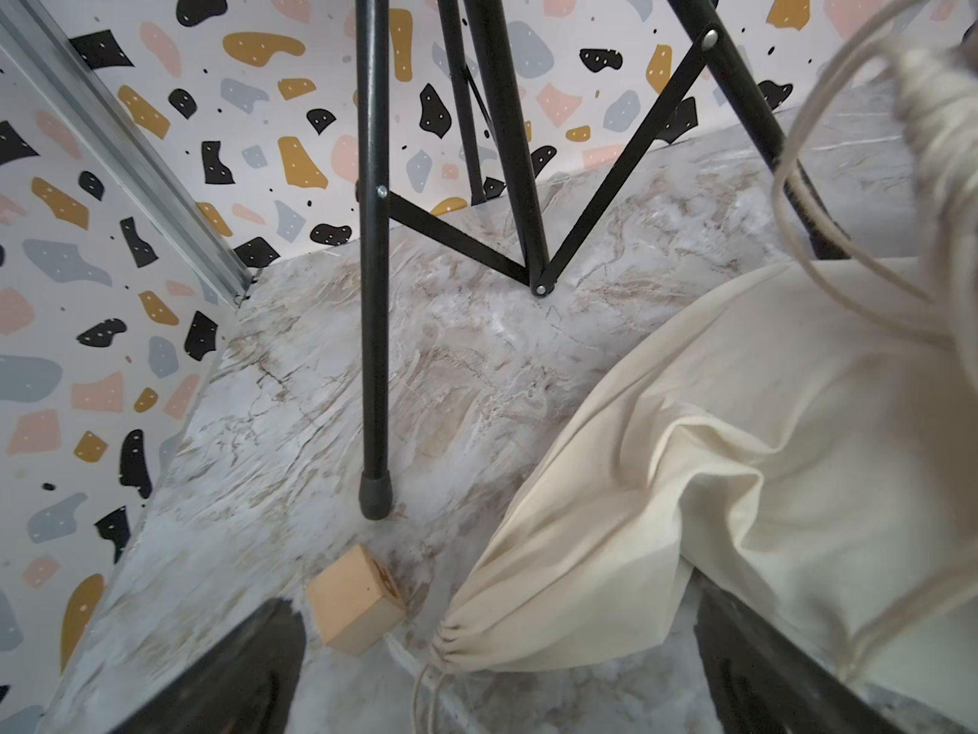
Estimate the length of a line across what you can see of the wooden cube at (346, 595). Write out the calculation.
Real size ≈ 3.7 cm
Opposite edges: (325, 569), (381, 637)
Size in pixels = √((381 − 325)² + (637 − 569)²) = 88 px
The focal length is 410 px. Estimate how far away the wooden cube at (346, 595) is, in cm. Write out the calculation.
Distance from the camera = focal length × real size ÷ size in pixels = 410 × 3.7 ÷ 88 = 17.2 cm
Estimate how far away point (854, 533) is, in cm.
10.5
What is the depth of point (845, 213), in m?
0.293
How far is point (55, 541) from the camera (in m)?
0.288
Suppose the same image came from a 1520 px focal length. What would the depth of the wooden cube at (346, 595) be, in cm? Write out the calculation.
Distance from the camera = focal length × real size ÷ size in pixels = 1520 × 3.7 ÷ 88 = 63.9 cm
